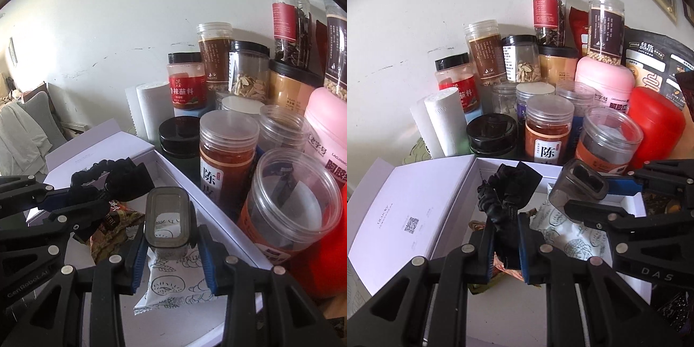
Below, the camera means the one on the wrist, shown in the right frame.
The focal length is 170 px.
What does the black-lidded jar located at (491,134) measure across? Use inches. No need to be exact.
3 in

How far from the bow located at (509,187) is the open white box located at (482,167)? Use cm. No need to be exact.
13 cm

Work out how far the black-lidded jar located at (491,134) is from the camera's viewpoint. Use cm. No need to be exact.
24 cm

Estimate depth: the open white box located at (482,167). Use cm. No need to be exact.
25 cm

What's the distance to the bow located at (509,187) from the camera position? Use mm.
129 mm

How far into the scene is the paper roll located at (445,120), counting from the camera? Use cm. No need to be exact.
23 cm

